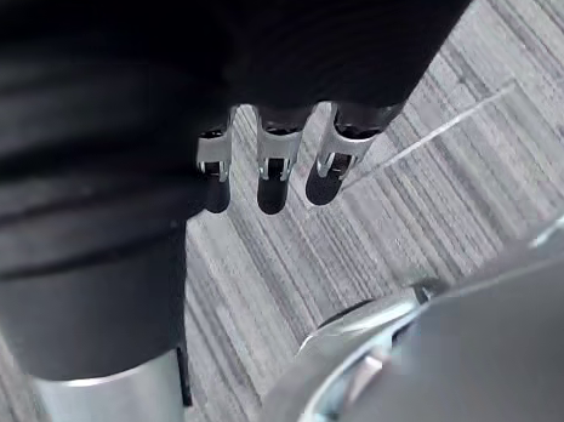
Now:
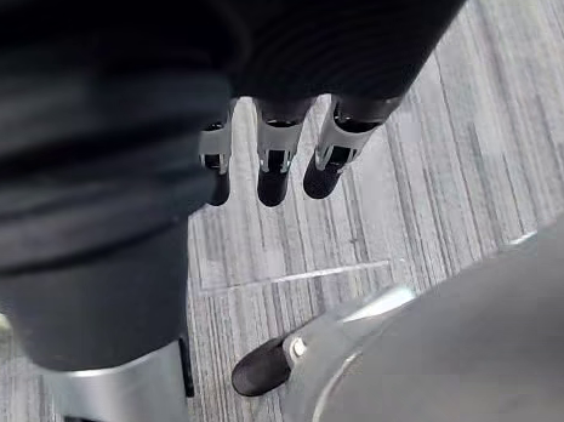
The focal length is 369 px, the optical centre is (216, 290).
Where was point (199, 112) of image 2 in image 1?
on the gripper
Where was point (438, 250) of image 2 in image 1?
out of view
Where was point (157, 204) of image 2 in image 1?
on the gripper
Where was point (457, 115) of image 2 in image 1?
out of view
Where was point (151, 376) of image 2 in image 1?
on the gripper
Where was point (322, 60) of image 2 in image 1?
on the gripper
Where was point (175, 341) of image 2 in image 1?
on the gripper
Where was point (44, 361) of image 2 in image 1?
on the gripper
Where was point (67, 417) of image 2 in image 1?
on the gripper
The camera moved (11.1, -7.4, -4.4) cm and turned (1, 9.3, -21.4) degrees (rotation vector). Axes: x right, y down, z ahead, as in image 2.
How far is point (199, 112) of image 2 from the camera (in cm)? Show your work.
Match in image 1: it moves with the camera, so can't triangulate
Estimated depth ≈ 5.2 cm
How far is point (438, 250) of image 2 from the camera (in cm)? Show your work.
Match in image 1: out of view, so can't triangulate
Estimated depth ≈ 60.6 cm
